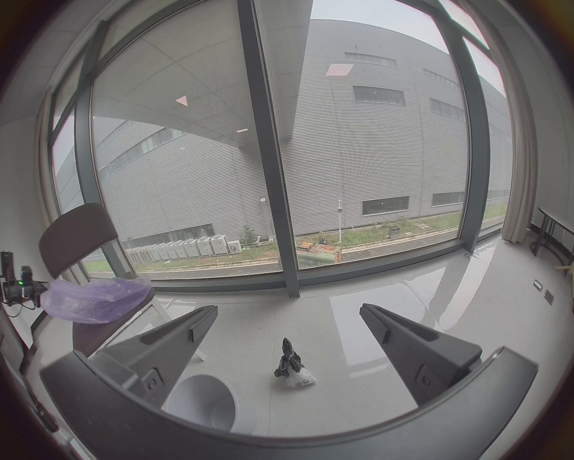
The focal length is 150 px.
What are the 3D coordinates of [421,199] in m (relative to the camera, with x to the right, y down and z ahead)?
(0.772, -0.172, 0.698)

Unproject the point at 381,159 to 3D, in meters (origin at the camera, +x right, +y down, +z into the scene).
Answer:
(0.468, -0.343, 0.641)

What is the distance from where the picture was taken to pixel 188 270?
96.3 cm

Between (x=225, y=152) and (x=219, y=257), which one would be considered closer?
(x=225, y=152)

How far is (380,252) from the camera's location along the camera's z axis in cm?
84.2

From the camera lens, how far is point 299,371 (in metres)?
0.39

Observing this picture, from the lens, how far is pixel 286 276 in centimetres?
74.9

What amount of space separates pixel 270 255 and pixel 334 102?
839 millimetres

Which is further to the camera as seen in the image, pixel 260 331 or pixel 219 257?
pixel 219 257

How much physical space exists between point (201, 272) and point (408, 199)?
1355mm

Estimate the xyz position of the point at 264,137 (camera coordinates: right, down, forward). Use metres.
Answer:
(-0.079, -0.340, 0.516)

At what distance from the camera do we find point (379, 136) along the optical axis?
59.9cm

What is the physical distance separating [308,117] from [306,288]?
2.852ft

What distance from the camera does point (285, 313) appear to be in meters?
0.73

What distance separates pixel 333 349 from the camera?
52.2 centimetres

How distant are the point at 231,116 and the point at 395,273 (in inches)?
48.35

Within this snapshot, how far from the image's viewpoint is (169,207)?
791 millimetres

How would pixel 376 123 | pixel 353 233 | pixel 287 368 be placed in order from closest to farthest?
pixel 287 368, pixel 376 123, pixel 353 233

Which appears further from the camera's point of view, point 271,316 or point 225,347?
point 271,316

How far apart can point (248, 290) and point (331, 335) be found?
0.54 m

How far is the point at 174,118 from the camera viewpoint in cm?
58.5

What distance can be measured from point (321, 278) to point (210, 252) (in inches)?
26.78

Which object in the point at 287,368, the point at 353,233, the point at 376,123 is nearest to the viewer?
the point at 287,368
